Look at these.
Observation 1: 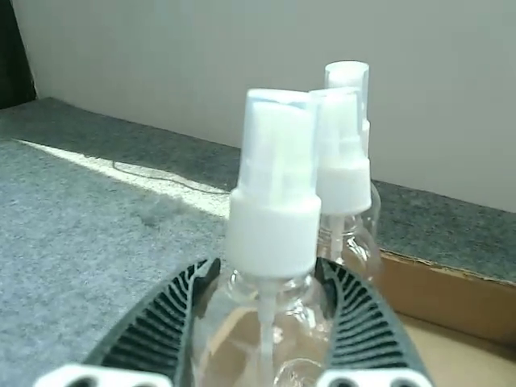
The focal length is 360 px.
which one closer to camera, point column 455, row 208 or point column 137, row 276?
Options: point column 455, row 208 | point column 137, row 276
point column 137, row 276
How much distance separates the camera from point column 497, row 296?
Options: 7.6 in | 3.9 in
7.6 in
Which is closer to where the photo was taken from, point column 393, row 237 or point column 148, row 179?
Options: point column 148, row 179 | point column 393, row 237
point column 393, row 237
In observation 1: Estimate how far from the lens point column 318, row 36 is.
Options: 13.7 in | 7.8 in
13.7 in
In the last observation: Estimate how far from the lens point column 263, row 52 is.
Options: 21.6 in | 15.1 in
15.1 in
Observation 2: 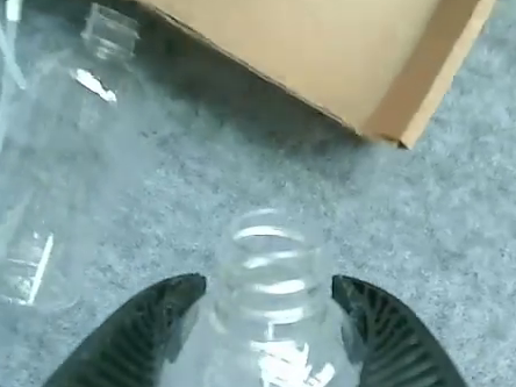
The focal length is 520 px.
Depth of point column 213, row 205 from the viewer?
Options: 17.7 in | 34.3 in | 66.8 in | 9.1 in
9.1 in
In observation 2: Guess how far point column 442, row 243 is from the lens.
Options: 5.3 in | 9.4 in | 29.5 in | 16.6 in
9.4 in
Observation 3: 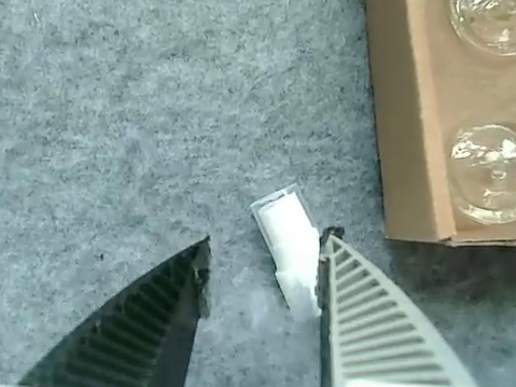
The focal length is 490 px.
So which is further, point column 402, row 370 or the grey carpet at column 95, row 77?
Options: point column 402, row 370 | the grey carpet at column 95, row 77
the grey carpet at column 95, row 77
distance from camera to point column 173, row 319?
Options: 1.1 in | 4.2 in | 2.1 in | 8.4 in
4.2 in
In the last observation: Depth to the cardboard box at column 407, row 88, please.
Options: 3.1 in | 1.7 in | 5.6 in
5.6 in
